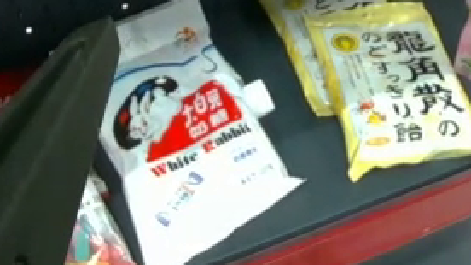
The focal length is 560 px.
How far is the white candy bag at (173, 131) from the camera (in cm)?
46.2
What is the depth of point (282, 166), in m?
0.474
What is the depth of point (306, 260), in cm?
45.9
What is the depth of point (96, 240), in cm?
41.7
